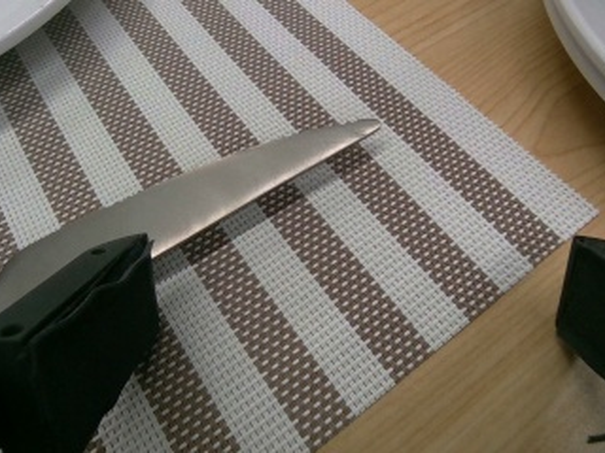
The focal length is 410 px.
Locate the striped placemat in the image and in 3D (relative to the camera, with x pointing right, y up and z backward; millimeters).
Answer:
[345, 284], at (10, -14, -99)

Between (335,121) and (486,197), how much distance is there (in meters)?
0.048

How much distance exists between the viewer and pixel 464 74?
0.424 ft

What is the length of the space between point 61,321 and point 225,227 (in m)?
0.052

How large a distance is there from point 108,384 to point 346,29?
0.127 metres

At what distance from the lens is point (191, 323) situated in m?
0.097

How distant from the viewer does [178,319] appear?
0.097 m

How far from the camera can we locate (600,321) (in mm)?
72

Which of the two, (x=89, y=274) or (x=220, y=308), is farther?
(x=220, y=308)

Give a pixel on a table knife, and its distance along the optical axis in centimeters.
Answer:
(231,185), 10.5 centimeters

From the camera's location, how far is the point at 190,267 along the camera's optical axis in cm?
10.3

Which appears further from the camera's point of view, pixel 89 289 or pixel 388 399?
pixel 388 399

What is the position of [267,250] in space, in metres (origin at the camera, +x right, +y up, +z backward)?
(-0.009, -0.006, -0.104)

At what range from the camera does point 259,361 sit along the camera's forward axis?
0.092 m

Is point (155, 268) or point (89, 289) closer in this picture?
point (89, 289)

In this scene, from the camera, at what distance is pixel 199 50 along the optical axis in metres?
0.138

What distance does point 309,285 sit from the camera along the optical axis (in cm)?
9.9

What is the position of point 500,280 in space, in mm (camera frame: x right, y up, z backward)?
(48, -13, -98)

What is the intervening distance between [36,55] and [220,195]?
0.303 feet
